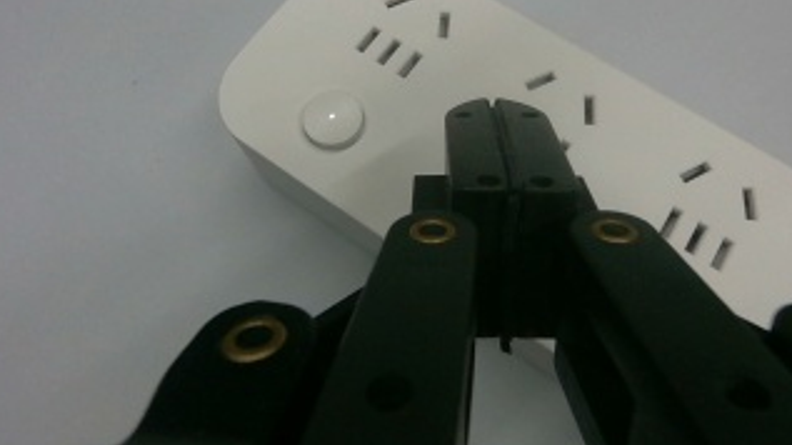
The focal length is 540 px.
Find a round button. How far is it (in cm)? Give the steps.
Position in the image: (331, 116)
Edge pixels: (303, 120), (363, 120)
Size in the image = 363 − 303 = 60 px
Real size ≈ 1.4 cm
Distance from the camera = focal length × real size / size in the image = 540 × 1.4 / 60 = 12.6 cm
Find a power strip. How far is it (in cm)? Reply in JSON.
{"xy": [386, 43], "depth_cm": 13.5}
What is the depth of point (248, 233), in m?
0.150
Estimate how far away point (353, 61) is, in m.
0.133
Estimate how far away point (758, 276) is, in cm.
11.8
